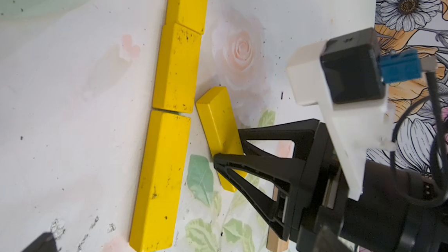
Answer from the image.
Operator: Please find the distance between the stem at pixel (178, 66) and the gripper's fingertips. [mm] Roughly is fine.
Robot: 119 millimeters
